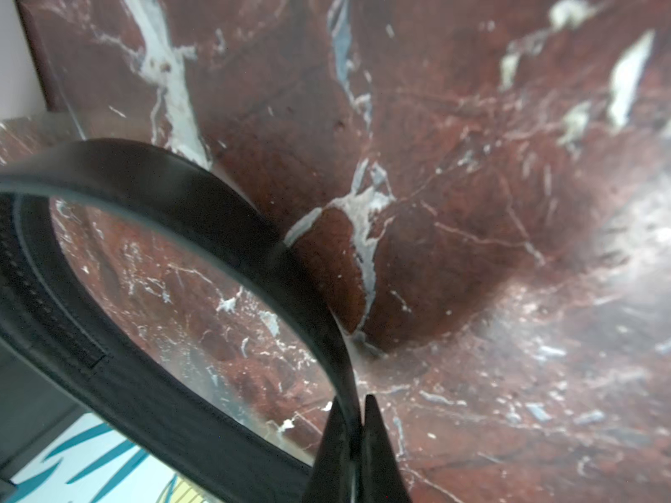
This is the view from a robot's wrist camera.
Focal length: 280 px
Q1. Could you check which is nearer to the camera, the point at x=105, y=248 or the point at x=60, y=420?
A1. the point at x=105, y=248

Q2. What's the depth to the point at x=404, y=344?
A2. 3.8 inches

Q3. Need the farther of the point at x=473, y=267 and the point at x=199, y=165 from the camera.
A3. the point at x=199, y=165

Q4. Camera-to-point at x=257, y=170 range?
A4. 3.5 inches

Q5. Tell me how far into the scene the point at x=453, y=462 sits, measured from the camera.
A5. 4.5 inches

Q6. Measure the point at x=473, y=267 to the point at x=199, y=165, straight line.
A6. 3.7 inches

